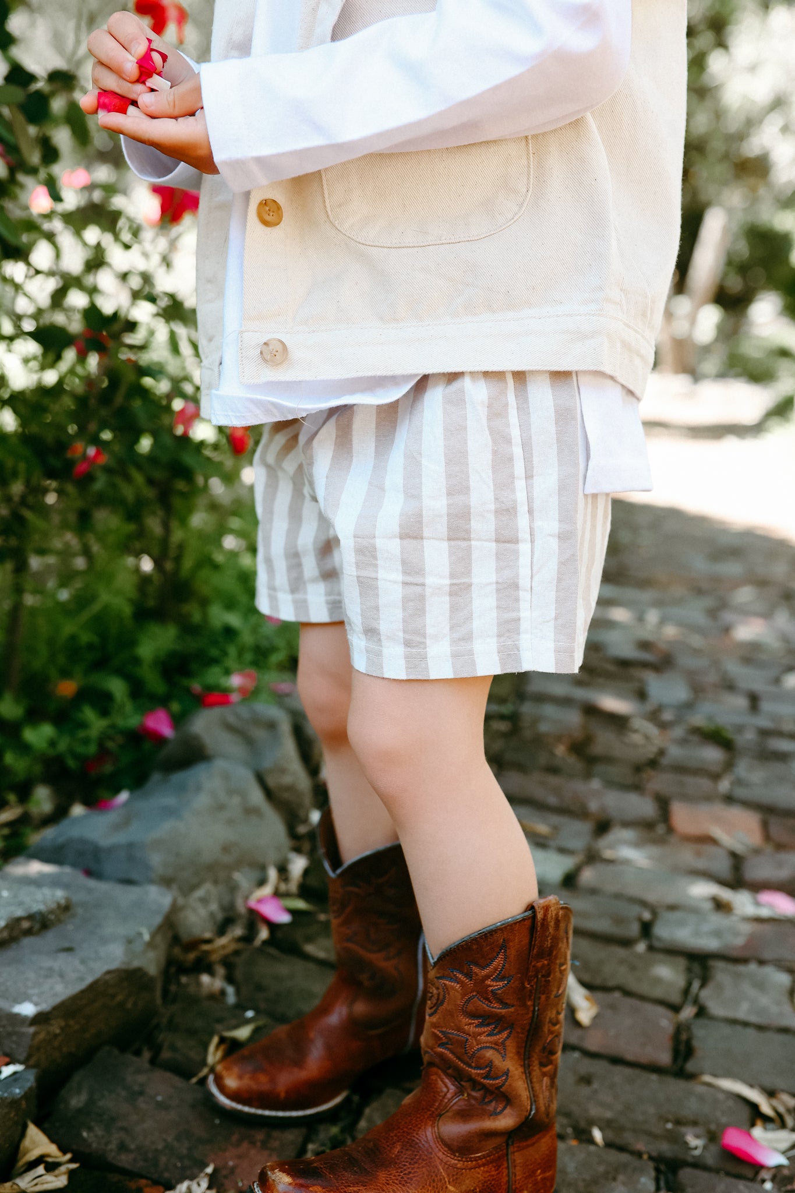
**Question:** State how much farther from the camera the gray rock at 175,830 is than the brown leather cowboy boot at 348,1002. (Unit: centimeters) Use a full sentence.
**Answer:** Measured from the camera, the gray rock at 175,830 sits behind the brown leather cowboy boot at 348,1002 by 18.7 cm.

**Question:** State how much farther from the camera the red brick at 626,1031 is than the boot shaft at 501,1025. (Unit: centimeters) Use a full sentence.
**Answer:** Measured from the camera, the red brick at 626,1031 sits behind the boot shaft at 501,1025 by 23.1 cm.

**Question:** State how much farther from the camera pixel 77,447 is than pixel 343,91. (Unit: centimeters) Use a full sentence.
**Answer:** Measured from the camera, pixel 77,447 sits behind pixel 343,91 by 58.3 cm.

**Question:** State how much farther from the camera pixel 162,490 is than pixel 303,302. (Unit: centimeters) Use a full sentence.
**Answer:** Measured from the camera, pixel 162,490 sits behind pixel 303,302 by 69.5 cm.

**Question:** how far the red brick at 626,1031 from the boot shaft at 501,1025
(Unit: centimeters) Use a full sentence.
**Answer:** Measured in 3D, the distance from the red brick at 626,1031 to the boot shaft at 501,1025 is 26.7 cm.

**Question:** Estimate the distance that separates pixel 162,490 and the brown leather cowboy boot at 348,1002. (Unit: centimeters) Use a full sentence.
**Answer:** The vector from pixel 162,490 to the brown leather cowboy boot at 348,1002 has a length of 66.7 cm.

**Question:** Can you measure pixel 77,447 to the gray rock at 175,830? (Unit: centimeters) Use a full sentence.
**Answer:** The vector from pixel 77,447 to the gray rock at 175,830 has a length of 37.4 cm.

